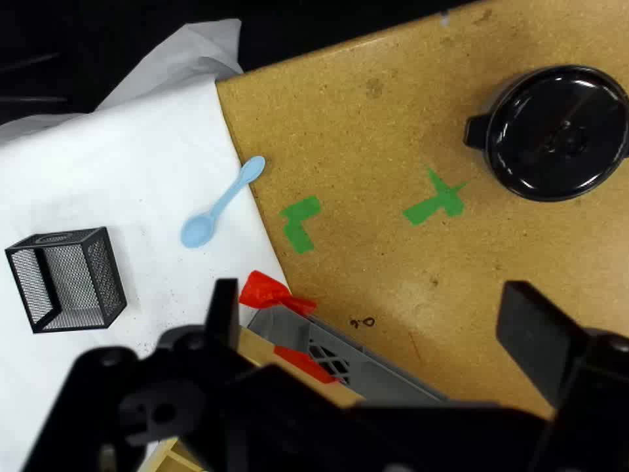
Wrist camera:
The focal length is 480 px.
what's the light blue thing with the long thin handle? It's a spoon.
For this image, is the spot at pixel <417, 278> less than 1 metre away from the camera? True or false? True.
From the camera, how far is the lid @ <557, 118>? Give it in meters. 0.445
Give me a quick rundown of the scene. A brown tabletop is partly covered on the left by a white cloth, with a light blue spoon and a black mesh holder on that side. A black lidded pot sits at the upper right, and there are green tape marks on the bare surface. Near the bottom, a grey container and something red are partly hidden by the dark gripper.
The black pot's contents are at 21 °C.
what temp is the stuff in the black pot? It's at 21 °C.
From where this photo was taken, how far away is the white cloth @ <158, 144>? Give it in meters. 0.549
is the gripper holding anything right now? No, its jaws are open and nothing appears to be held between them.
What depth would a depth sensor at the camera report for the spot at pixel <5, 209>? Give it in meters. 0.589
